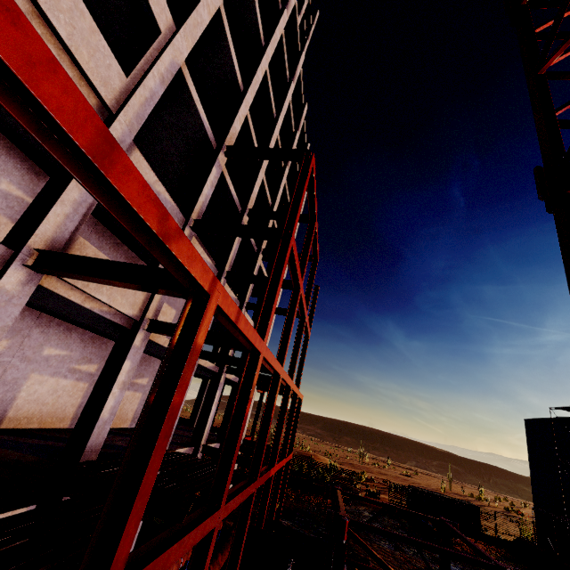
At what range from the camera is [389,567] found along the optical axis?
171 inches

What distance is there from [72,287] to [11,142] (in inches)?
214

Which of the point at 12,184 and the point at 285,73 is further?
the point at 285,73

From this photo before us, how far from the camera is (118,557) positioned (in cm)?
328

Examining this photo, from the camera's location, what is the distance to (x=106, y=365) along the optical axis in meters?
8.38

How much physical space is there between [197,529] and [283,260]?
7041 millimetres

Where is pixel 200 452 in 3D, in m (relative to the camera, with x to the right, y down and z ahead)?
(-4.25, 8.47, 14.38)

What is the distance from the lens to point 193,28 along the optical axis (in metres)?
9.14

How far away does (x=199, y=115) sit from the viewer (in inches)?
423

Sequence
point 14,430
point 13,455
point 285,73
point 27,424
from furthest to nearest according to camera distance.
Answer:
point 285,73 > point 27,424 > point 14,430 > point 13,455

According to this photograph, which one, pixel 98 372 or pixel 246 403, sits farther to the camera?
pixel 98 372

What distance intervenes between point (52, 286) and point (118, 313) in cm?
210

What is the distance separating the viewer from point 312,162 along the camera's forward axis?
11383 millimetres

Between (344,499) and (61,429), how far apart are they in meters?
28.8

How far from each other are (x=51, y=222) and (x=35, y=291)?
2.20 metres

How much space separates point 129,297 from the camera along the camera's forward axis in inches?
329

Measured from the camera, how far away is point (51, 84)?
188cm

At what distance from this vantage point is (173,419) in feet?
13.1

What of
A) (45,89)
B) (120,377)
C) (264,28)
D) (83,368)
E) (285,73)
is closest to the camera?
(45,89)

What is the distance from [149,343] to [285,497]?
21.7 meters

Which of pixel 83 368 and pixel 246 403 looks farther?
pixel 83 368

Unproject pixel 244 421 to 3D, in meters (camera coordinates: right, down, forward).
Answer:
(-1.06, 3.59, 7.48)

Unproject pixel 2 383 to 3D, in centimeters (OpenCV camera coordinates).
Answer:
(-898, 313, 905)
